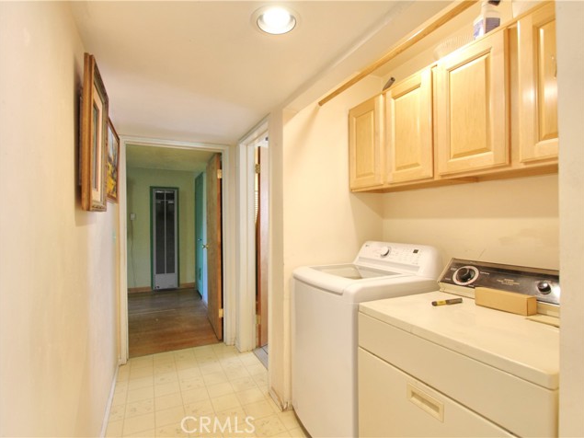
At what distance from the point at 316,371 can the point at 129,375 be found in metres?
1.75

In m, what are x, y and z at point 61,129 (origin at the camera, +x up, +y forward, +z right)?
(0.29, 0.97, -0.74)

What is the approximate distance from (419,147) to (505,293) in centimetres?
78

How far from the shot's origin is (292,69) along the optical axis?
1.52 m

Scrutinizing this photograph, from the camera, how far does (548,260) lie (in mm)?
1296

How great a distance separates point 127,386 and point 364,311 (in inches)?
81.5

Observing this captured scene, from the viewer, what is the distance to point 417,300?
1381 millimetres

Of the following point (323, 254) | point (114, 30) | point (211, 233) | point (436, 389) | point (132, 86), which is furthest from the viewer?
point (211, 233)

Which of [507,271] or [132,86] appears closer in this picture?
[507,271]

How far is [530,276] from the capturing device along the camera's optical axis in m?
1.25

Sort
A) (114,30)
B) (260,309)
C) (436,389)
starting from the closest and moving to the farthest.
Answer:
(436,389) → (114,30) → (260,309)

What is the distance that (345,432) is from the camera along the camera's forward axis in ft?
4.66

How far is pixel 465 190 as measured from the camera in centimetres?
167

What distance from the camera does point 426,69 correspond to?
4.99ft

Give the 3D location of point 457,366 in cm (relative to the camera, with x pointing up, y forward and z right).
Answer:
(-45, 92, 51)

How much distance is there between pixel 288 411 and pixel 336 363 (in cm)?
81

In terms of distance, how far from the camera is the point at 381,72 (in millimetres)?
2155

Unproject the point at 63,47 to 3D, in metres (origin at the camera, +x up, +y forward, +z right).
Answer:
(0.57, 1.00, -0.76)

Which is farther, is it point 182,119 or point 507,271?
point 182,119

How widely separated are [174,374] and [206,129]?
2052 mm

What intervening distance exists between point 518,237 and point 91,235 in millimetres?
2058

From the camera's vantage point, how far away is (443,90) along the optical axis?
1.44 m

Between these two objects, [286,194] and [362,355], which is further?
[286,194]
